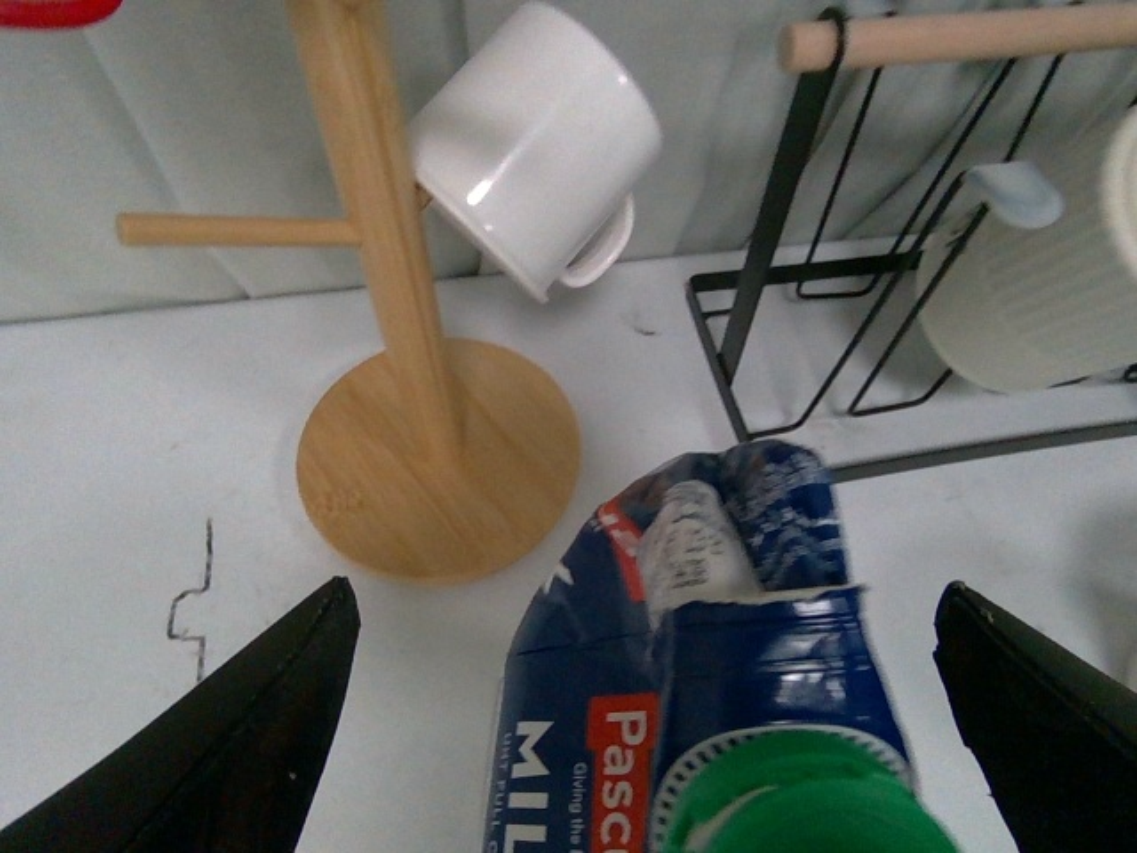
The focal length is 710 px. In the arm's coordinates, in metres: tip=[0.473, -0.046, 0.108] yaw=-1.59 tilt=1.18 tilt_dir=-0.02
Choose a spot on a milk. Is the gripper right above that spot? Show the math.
Milk: at (711, 658)
Going straight down, the gripper lands at: (630, 586)
Gap right in the image ≈ 0.006 m
Gap up in the image ≈ -0.018 m
Image right, in the arm's axes = (cos(yaw), sin(yaw)) = (cos(-1.59), sin(-1.59)) = (-0.019, -1.000)
Image up, in the arm's axes = (-sin(yaw), cos(yaw)) = (1.000, -0.019)
Move = gap right × image right + gap up × image up = 0.006 × (-0.019, -1.000) + (-0.018) × (1.000, -0.019) = (-0.018, -0.006) m
Target = tip + move = (0.473, -0.046) + (-0.018, -0.006) = (0.455, -0.052) m
Distance to move = √((-0.018)² + (-0.006)²) = 0.019 m
Lined up (within 0.02 m)? 0.019 < 0.02, so yes
